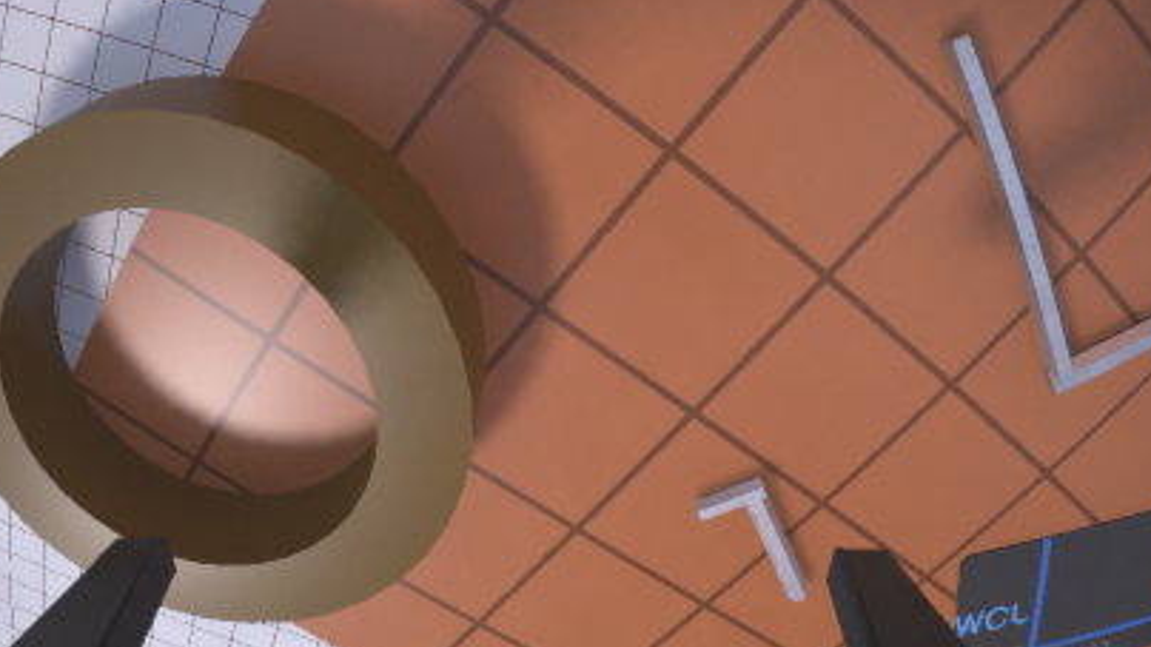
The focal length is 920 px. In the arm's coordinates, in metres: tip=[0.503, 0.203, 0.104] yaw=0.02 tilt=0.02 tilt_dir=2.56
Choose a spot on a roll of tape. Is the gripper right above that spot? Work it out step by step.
Roll of tape: pixel (311, 220)
Where the gripper would land: (516, 379)
Gap right in the picture ≈ -0.029 m
Gap up in the picture ≈ 0.042 m
Picture right, in the arm's axes = (cos(yaw), sin(yaw)) = (cos(0.02), sin(0.02)) = (1.000, 0.020)
Picture up, in the arm's axes = (-sin(yaw), cos(yaw)) = (-0.020, 1.000)
Move = gap right × picture right + gap up × picture up = -0.029 × (1.000, 0.020) + 0.042 × (-0.020, 1.000) = (-0.030, 0.041) m
New position = tip + move = (0.503, 0.203) + (-0.030, 0.041) = (0.473, 0.244) m
Length of the move = √((-0.030)² + 0.041²) = 0.051 m
Lined up (within 0.02 m)? 0.051 ≥ 0.02, so no
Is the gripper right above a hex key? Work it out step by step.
Hex key: pixel (764, 525)
Where the gripper would land: (516, 379)
Gap right in the picture ≈ 0.052 m
Gap up in the picture ≈ -0.032 m
Picture right, in the arm's axes = (cos(yaw), sin(yaw)) = (cos(0.02), sin(0.02)) = (1.000, 0.020)
Picture up, in the arm's axes = (-sin(yaw), cos(yaw)) = (-0.020, 1.000)
Move = gap right × picture right + gap up × picture up = 0.052 × (1.000, 0.020) + (-0.032) × (-0.020, 1.000) = (0.053, -0.031) m
New position = tip + move = (0.503, 0.203) + (0.053, -0.031) = (0.556, 0.172) m
Length of the move = √(0.053² + (-0.031)²) = 0.061 m
Lined up (within 0.02 m)? 0.061 ≥ 0.02, so no
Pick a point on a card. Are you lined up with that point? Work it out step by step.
Card: pixel (1101, 588)
Where the gripper would land: (516, 379)
Gap right in the picture ≈ 0.149 m
Gap up in the picture ≈ -0.059 m
Picture right, in the arm's axes = (cos(yaw), sin(yaw)) = (cos(0.02), sin(0.02)) = (1.000, 0.020)
Picture up, in the arm's axes = (-sin(yaw), cos(yaw)) = (-0.020, 1.000)
Move = gap right × picture right + gap up × picture up = 0.149 × (1.000, 0.020) + (-0.059) × (-0.020, 1.000) = (0.150, -0.056) m
New position = tip + move = (0.503, 0.203) + (0.150, -0.056) = (0.653, 0.147) m
Length of the move = √(0.150² + (-0.056)²) = 0.160 m
Lined up (within 0.02 m)? 0.160 ≥ 0.02, so no
